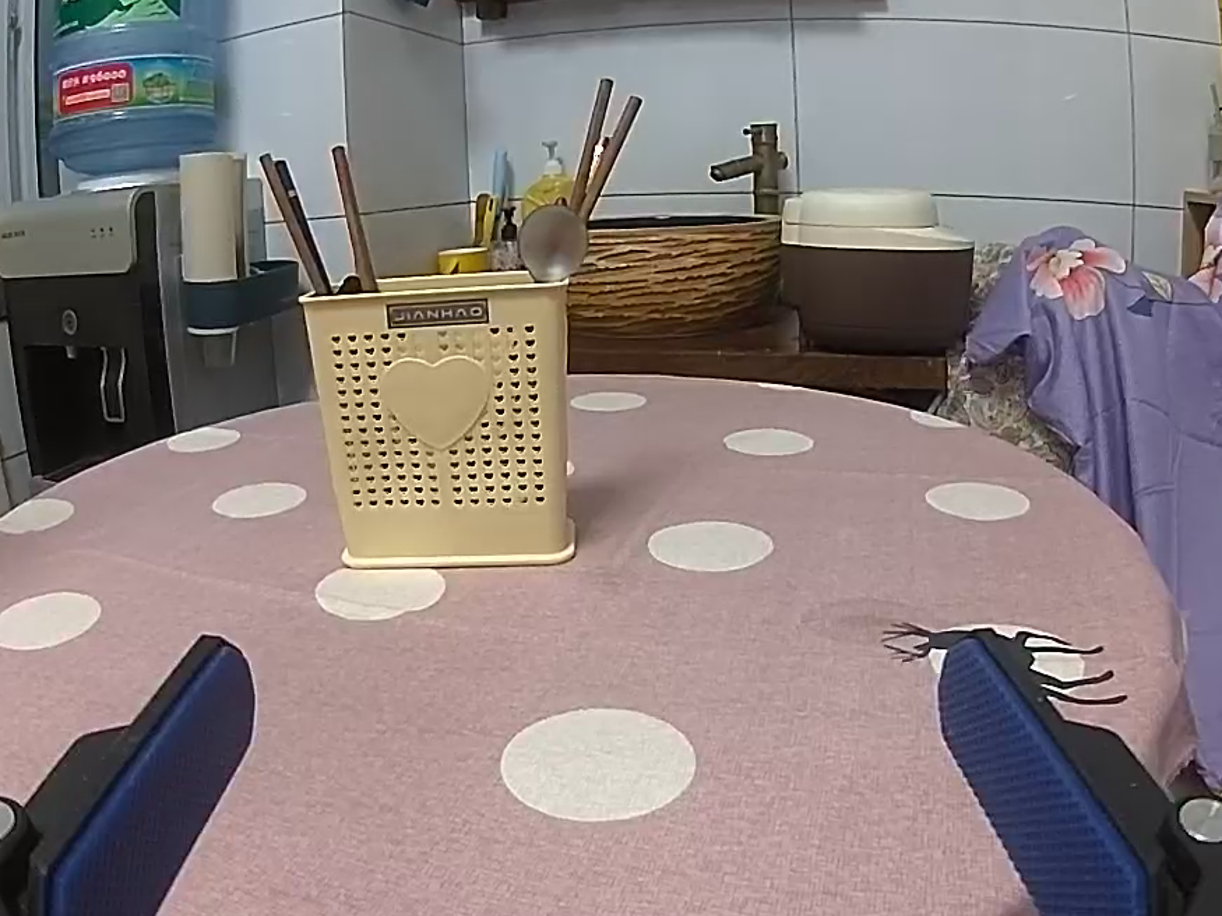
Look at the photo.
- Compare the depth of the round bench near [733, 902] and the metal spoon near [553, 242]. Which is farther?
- The metal spoon.
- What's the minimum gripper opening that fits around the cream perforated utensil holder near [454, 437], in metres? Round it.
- 0.13m.
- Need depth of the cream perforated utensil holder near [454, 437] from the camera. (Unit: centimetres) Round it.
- 45cm.
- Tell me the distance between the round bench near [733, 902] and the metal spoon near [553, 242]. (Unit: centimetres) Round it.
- 32cm.
